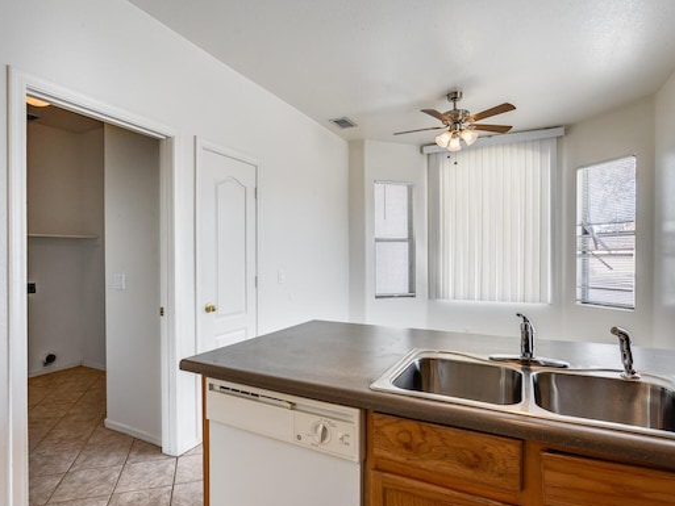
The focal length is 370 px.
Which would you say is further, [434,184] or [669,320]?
[434,184]

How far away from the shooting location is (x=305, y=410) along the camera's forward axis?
3.73 feet

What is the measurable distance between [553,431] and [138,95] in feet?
7.90

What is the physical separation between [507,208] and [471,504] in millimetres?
4017

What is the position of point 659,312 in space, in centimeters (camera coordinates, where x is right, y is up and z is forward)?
(270, -50, 329)

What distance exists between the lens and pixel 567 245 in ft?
13.8

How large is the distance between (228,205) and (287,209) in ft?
2.73

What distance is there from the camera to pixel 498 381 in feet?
4.45

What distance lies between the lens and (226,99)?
9.04ft

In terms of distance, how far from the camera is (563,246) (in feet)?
13.9

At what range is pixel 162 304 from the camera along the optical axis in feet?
7.64

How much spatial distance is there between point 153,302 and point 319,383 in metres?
1.85

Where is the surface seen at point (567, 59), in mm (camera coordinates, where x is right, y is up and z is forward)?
(1634, 1379, 2784)

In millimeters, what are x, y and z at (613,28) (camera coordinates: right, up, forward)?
(1690, 1382, 2415)

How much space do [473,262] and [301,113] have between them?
2641 millimetres

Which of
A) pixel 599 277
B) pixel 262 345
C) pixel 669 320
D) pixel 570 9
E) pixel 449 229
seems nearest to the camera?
pixel 262 345

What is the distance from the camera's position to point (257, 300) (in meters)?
3.09

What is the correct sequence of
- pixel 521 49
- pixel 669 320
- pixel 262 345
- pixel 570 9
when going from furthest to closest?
pixel 669 320
pixel 521 49
pixel 570 9
pixel 262 345

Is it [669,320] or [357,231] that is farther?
[357,231]

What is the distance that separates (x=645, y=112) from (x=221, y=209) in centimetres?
384

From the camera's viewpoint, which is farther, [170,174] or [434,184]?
[434,184]

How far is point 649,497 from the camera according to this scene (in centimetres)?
81

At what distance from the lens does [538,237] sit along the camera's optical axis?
4329mm
